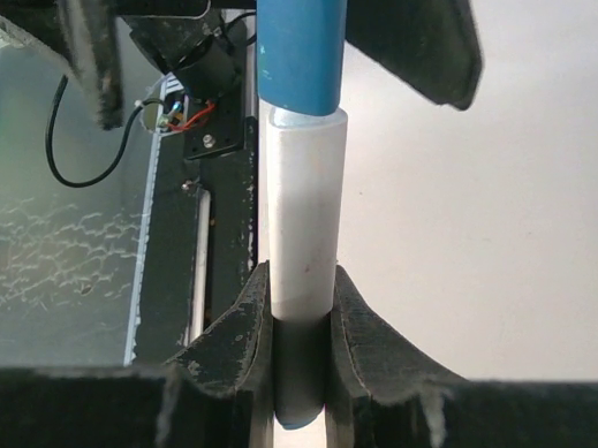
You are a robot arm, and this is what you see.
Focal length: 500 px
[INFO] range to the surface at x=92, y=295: 50.4 cm
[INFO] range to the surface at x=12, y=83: 76.0 cm
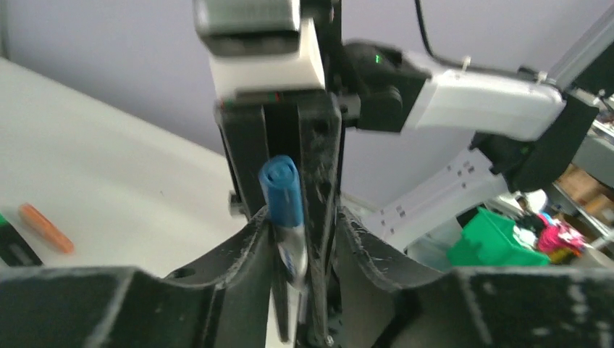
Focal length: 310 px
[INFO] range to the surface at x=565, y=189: 355.9 cm
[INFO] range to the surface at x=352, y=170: 76.8 cm
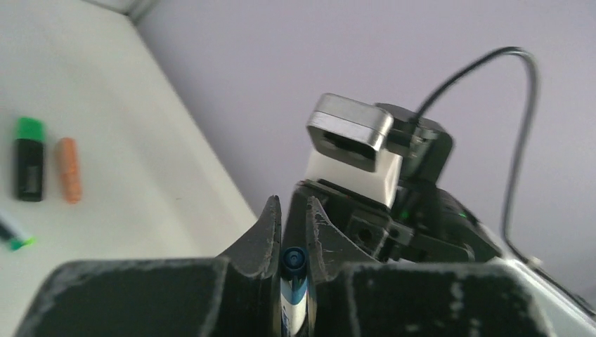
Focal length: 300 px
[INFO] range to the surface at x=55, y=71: 42.5 cm
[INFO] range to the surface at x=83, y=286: 3.2 cm
